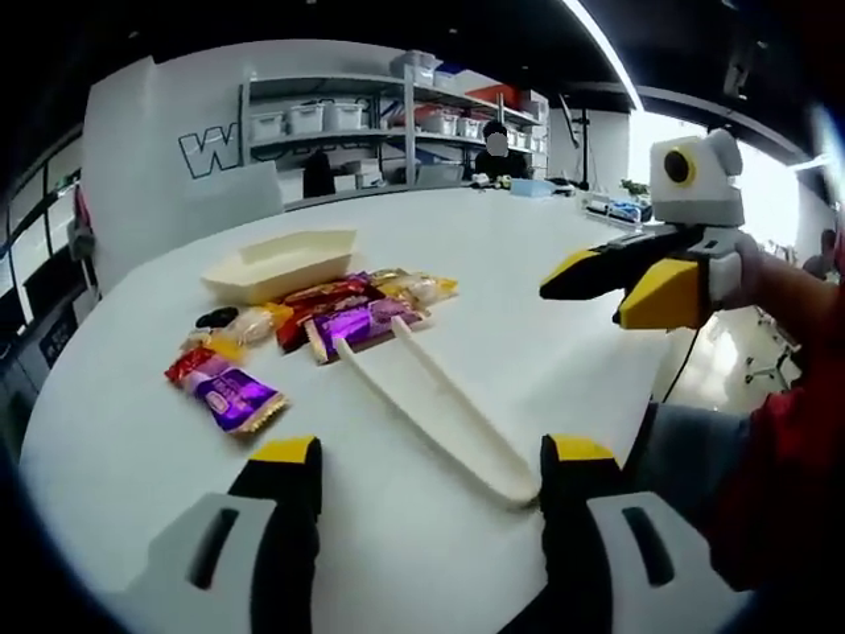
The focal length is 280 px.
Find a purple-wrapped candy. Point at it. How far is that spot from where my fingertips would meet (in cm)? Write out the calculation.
Where the fingertips would meet: pixel (422, 425), depth ≈ 12.4 cm
Purple-wrapped candy: pixel (359, 324), depth ≈ 19.0 cm
Forward = object depth - fingertip depth = 19.0 - 12.4 = 6.6 cm
Right of the fingertips ≈ -4.5 cm
Down from the fingertips ≈ -4.6 cm
Distance = √(forward² + right² + down²) = √(6.6² + (-4.5)² + (-4.6)²) = 9.2 cm
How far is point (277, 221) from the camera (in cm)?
79.3
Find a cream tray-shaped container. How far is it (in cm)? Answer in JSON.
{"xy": [262, 271], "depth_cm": 33.1}
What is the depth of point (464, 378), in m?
0.17
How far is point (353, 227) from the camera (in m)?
0.56
